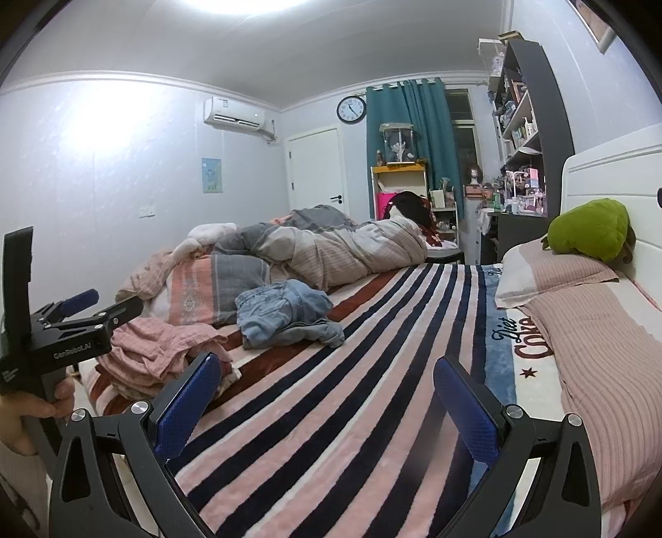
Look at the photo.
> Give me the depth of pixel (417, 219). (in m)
Approximately 1.984 m
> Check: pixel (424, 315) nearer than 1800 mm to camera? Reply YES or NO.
YES
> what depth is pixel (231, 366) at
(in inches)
Approximately 18.6 in
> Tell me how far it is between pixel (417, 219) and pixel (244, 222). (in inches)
Approximately 82.8 in
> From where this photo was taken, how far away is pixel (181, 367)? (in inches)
Approximately 12.4 in
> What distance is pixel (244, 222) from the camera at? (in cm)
Approximately 307.5 cm
